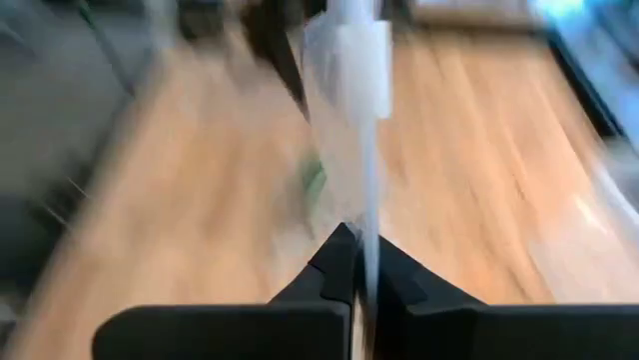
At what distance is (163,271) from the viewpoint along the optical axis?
35.8 centimetres

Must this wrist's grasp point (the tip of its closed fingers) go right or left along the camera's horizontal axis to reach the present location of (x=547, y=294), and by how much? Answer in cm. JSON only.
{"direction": "right", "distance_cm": 23.8}

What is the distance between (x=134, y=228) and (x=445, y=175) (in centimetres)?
40.5

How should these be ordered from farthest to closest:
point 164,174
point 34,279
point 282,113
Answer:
point 282,113 > point 164,174 > point 34,279

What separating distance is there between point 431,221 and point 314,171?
0.542 ft

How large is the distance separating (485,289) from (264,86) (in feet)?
1.414

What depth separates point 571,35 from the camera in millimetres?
638

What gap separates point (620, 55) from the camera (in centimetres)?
60.4

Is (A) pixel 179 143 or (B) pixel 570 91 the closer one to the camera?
(A) pixel 179 143

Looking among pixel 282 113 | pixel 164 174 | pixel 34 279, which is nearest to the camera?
pixel 34 279

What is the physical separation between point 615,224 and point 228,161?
513 mm

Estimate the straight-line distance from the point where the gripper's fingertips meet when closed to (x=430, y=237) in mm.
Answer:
310

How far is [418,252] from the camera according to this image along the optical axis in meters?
0.381

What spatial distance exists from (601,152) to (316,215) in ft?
1.440

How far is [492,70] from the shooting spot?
580 millimetres

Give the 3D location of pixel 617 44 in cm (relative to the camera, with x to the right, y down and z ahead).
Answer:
(56.8, -26.6, 62.3)

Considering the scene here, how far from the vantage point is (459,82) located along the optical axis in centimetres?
55.8

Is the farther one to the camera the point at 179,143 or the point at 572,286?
the point at 179,143

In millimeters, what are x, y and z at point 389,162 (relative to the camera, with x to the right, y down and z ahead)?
(92, -27, 455)

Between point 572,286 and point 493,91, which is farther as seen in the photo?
point 493,91

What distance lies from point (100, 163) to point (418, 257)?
433 millimetres

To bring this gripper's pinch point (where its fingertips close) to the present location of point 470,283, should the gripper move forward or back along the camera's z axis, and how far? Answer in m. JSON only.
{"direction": "forward", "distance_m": 0.253}

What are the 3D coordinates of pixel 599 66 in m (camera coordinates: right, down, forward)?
(0.500, -0.209, 0.583)

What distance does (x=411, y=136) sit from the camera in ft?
1.589

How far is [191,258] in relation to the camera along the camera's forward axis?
36.8 cm

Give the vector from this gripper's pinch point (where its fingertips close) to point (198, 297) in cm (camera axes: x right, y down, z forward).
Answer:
(-14.6, 10.5, 23.5)

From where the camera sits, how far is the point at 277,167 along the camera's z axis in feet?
1.457
